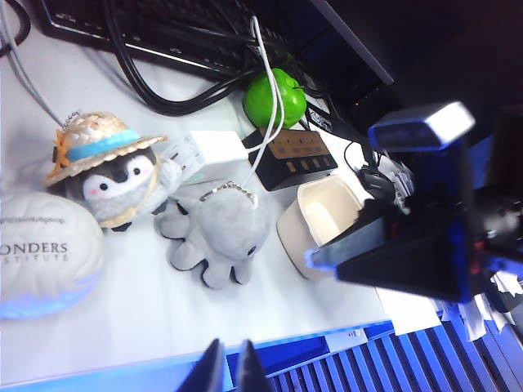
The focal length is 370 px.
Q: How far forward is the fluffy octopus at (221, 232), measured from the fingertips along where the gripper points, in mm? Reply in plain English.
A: Roughly 160 millimetres ahead of the tips.
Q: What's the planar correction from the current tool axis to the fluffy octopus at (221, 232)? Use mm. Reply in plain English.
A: To center the fluffy octopus at (221, 232) on the tool axis, the gripper moves 27 millimetres left and 75 millimetres down.
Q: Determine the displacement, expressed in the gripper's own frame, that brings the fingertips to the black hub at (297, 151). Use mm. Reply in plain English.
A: The TCP reaches the black hub at (297, 151) after a tool-frame translation of 44 millimetres right, 105 millimetres down and 392 millimetres forward.
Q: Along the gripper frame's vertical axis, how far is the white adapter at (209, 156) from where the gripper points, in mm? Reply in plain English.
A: The gripper's vertical error to the white adapter at (209, 156), expressed in its own frame, is 39 millimetres down.
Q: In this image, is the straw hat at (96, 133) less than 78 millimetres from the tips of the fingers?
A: no
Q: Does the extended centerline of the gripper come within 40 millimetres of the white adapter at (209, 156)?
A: no
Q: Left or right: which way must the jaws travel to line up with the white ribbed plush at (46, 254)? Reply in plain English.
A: It's left for the white ribbed plush at (46, 254).
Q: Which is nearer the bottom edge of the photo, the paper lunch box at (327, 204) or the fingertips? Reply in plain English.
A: The fingertips are closer to the bottom edge than the paper lunch box at (327, 204).
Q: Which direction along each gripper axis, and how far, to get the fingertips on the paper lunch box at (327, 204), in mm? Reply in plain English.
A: Go 88 millimetres right, 182 millimetres down and 386 millimetres forward.
